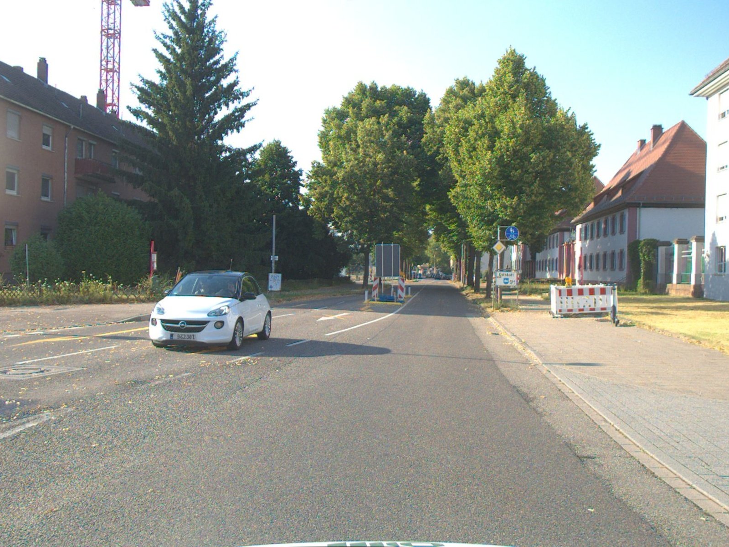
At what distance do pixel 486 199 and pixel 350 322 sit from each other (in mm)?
14251

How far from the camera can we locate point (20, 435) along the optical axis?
21.6ft

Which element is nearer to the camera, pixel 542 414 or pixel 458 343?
pixel 542 414

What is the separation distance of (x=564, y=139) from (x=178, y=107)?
22.4 metres

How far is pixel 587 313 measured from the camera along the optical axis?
2705 cm

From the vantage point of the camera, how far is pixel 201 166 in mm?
43632

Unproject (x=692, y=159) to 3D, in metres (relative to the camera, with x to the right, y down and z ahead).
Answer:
(27.24, -9.06, 61.78)

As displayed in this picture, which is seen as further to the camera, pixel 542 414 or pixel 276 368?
pixel 276 368

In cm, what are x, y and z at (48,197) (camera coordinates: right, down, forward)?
(-1875, -430, 4319)

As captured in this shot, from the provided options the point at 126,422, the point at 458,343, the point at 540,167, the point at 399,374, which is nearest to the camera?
the point at 126,422

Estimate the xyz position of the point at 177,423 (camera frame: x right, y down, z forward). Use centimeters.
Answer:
(-186, 142, 728)

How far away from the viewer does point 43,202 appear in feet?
133

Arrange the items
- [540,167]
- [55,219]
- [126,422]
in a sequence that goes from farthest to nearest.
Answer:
[55,219], [540,167], [126,422]

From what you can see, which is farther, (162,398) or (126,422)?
(162,398)

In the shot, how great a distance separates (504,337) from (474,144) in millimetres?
14619

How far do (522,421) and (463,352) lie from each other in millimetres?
6886

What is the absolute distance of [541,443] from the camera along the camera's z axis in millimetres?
7123

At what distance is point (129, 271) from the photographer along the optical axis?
38904 millimetres

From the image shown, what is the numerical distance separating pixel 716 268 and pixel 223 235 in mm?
28192

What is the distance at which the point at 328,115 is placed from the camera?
68.0 meters

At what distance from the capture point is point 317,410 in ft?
27.0

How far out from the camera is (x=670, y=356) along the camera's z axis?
14.6 m

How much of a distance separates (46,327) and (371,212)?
39.0 m
